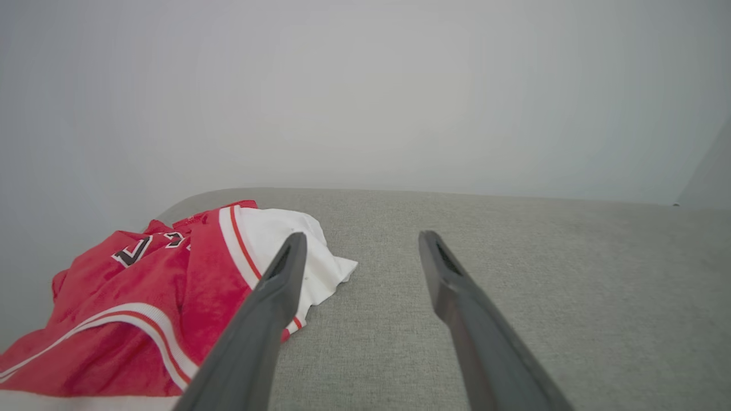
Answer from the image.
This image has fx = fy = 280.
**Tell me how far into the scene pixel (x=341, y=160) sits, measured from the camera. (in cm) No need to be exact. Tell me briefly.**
Around 58 centimeters.

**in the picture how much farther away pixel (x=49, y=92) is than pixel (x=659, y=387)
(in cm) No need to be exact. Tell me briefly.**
34 centimeters behind.

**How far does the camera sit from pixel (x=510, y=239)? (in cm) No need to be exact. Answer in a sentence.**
It's 33 centimeters away.

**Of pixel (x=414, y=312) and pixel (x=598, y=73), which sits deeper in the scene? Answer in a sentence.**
It would be pixel (x=598, y=73).

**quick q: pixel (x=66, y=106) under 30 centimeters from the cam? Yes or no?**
no

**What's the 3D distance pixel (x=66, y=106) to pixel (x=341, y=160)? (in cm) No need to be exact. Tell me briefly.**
Straight line: 56 centimeters.

